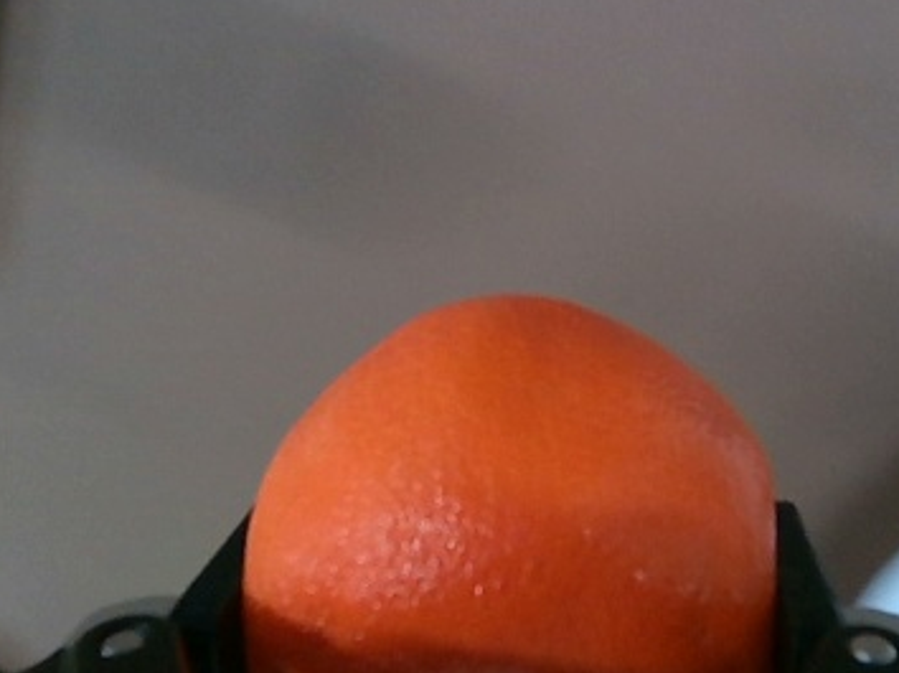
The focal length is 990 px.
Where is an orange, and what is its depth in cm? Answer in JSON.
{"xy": [511, 557], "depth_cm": 11.8}
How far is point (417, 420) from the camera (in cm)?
12.9
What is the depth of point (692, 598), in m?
0.121
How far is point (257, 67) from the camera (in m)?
0.359
